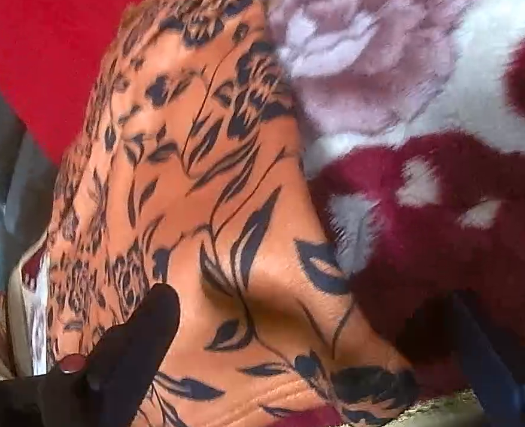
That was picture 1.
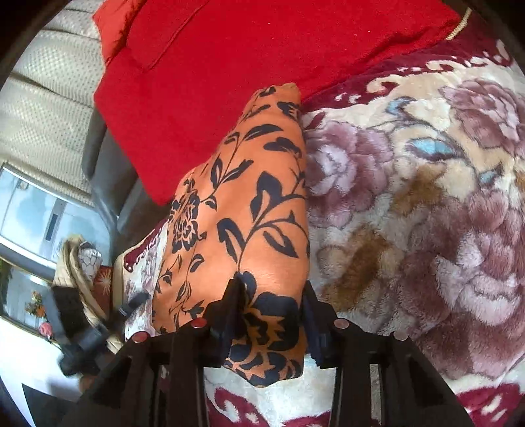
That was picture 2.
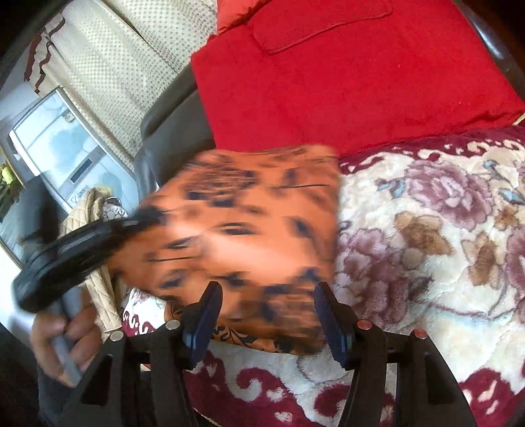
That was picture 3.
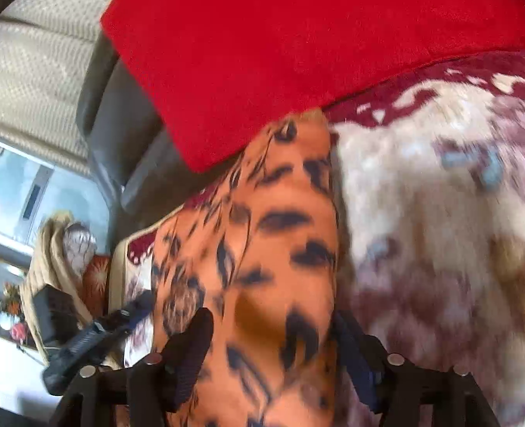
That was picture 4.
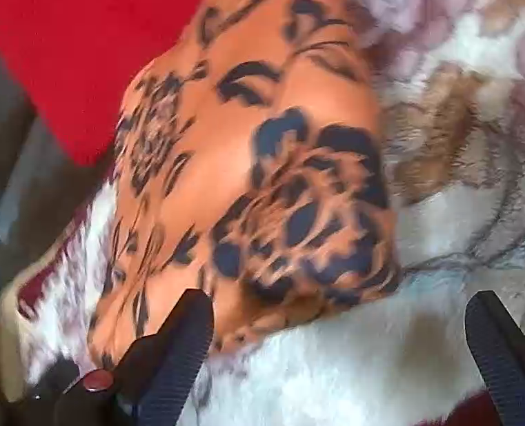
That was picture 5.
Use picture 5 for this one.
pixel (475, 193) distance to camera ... 154 mm.
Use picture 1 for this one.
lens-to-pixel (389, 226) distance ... 109 mm.
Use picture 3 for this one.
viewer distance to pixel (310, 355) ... 171 mm.
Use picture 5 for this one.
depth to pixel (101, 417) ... 72 mm.
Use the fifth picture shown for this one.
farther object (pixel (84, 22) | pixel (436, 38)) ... Pixel (84, 22).
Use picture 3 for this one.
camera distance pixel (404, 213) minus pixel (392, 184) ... -32 mm.
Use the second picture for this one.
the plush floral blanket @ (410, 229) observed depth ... 122 mm.
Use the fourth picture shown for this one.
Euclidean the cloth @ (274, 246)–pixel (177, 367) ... 86 mm.
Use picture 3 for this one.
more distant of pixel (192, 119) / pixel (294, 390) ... Pixel (192, 119).
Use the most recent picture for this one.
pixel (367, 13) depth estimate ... 240 mm.
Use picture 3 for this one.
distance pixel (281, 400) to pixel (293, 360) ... 48 mm.
